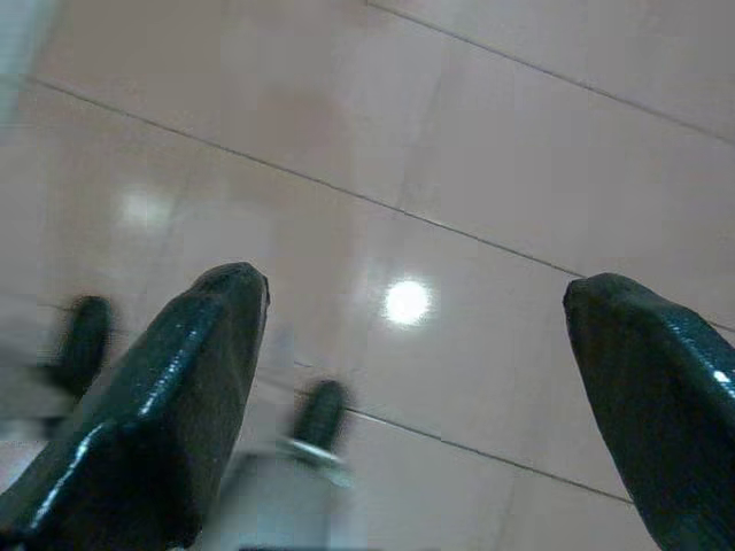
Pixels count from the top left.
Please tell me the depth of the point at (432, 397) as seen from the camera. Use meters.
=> 0.663 meters, roughly.
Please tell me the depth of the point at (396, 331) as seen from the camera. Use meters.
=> 0.669 meters, roughly.
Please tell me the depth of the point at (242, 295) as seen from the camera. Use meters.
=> 0.083 meters, roughly.
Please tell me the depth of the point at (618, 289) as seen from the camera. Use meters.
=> 0.083 meters, roughly.
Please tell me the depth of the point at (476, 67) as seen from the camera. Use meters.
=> 0.736 meters, roughly.
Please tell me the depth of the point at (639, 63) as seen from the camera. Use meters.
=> 0.807 meters, roughly.
